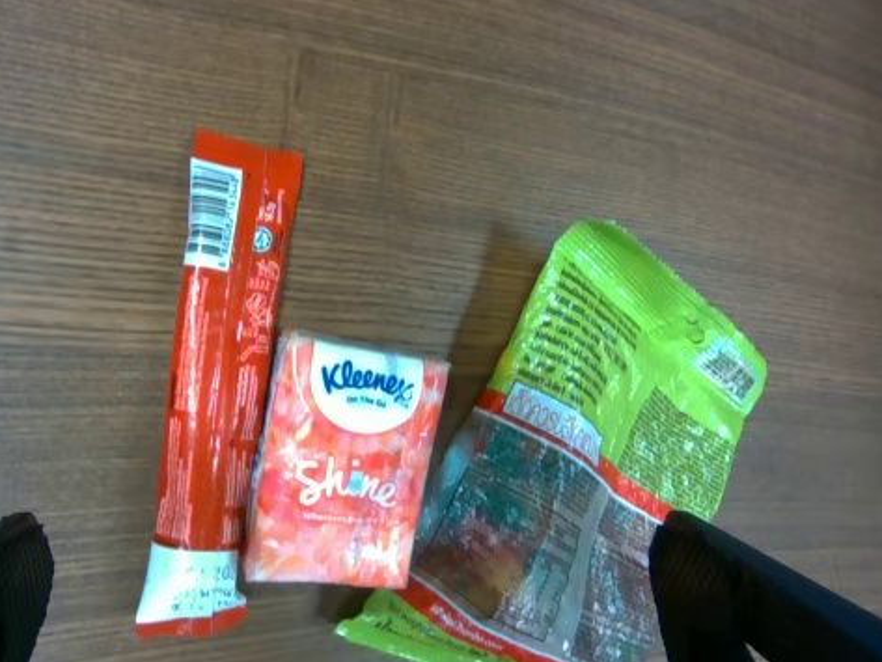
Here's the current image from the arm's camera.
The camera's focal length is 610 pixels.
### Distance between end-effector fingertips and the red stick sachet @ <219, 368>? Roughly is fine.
0.10 meters.

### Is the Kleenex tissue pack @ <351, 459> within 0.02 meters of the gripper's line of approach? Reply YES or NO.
NO.

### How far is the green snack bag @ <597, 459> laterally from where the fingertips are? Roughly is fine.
Right: 0.09 meters.

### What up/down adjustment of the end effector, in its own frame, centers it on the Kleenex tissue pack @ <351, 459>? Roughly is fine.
Down: 0.04 meters.

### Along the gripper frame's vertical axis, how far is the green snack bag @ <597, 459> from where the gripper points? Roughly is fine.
Down: 0.07 meters.

